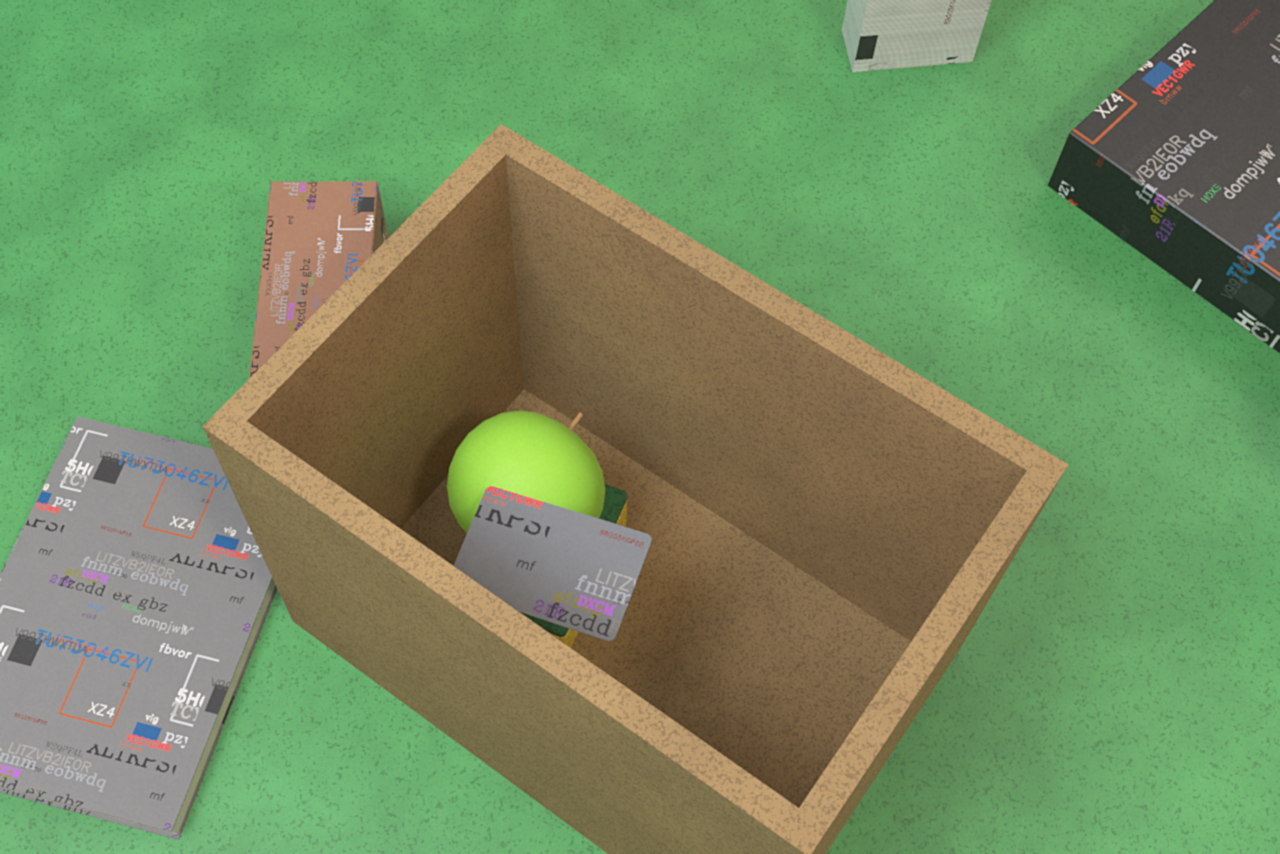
What's the distance to the point at (905, 14) from the camera position?
=> 0.991 meters
the point at (377, 120) vs the point at (1173, 641), which is further away
=> the point at (377, 120)
Could you estimate how far the point at (1203, 247) is from the camera?
=> 0.925 meters
Can you tell how far the card at (553, 561) is from the camera?
=> 0.732 meters
Does the book at (125, 628) or the point at (28, 87) sit farther from the camera?
=> the point at (28, 87)
